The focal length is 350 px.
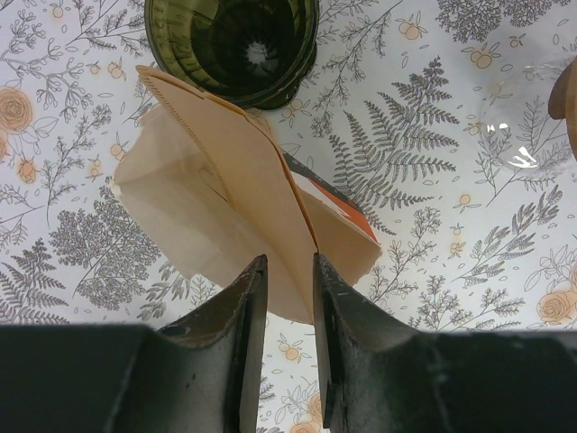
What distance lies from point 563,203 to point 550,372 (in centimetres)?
32.2

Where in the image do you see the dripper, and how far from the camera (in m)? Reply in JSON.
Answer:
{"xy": [233, 41], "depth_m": 0.272}

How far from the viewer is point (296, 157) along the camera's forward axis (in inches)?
11.81

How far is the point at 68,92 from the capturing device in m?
0.310

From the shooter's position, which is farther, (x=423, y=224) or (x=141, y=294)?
(x=141, y=294)

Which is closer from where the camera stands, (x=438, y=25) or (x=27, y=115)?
(x=438, y=25)

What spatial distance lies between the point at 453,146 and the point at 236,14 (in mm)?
197

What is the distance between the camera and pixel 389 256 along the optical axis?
12.08 inches

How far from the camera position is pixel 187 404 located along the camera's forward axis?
0.048 metres

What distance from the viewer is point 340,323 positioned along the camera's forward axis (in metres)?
0.079

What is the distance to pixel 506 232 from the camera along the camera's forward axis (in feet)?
0.962

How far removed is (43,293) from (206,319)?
35.6 cm

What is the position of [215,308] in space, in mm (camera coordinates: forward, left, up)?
(89, 20, -23)

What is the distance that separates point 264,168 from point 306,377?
0.833ft

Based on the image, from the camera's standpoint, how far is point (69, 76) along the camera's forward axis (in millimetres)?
308

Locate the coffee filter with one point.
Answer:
[226, 203]

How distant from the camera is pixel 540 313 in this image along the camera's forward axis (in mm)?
302

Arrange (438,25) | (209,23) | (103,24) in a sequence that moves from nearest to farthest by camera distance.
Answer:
1. (209,23)
2. (438,25)
3. (103,24)

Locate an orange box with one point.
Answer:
(353,219)

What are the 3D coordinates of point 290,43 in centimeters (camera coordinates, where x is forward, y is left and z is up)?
(25.8, 0.2, 12.8)
